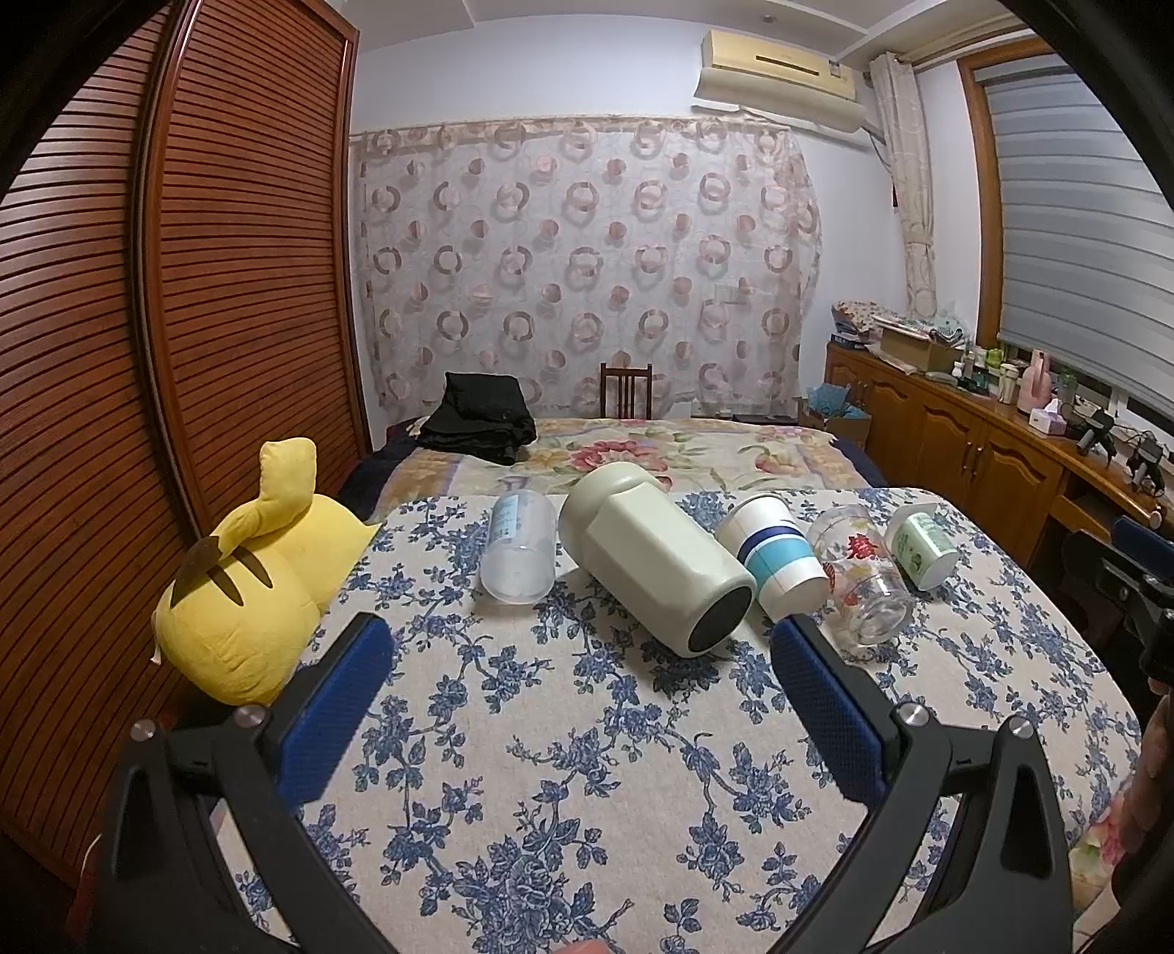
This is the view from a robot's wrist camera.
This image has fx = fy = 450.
### To set a cup at the far right of the pair in the image, next to which object should it go, the frosted plastic cup located at (x=519, y=551) or the yellow plush toy?
the frosted plastic cup

### Is a small rightward camera yaw a good way to centre the yellow plush toy?
no

